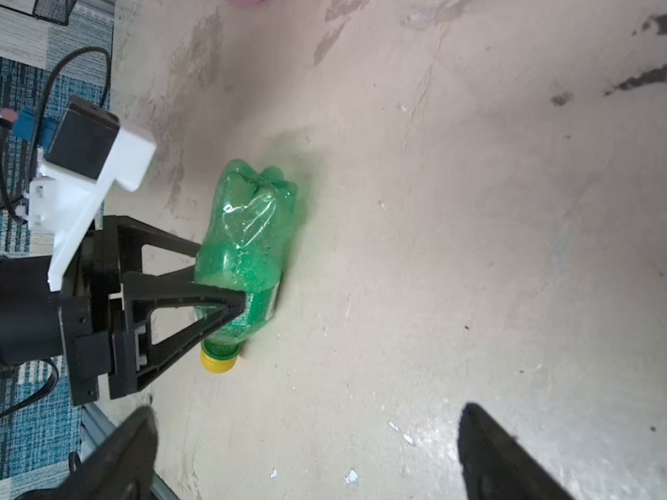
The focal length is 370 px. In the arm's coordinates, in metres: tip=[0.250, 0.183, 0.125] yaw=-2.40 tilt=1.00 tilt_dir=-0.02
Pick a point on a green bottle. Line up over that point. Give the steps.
Green bottle: pixel (241, 256)
Going straight down, the gripper lands at: (482, 359)
Error right in the image ~ -0.124 m
Error up in the image ~ 0.047 m
Image right, in the arm's axes = (cos(yaw), sin(yaw)) = (cos(-2.40), sin(-2.40)) = (-0.737, -0.675)
Image up, in the arm's axes = (-sin(yaw), cos(yaw)) = (0.675, -0.737)
Move = error right * image right + error up * image up = -0.124 * (-0.737, -0.675) + 0.047 * (0.675, -0.737) = (0.123, 0.049) m
New position = tip + move = (0.250, 0.183) + (0.123, 0.049) = (0.373, 0.232) m
Distance to move = sqrt(0.123**2 + 0.049**2) = 0.132 m
Lined up already (within 0.02 m)? 0.132 >= 0.02, so no
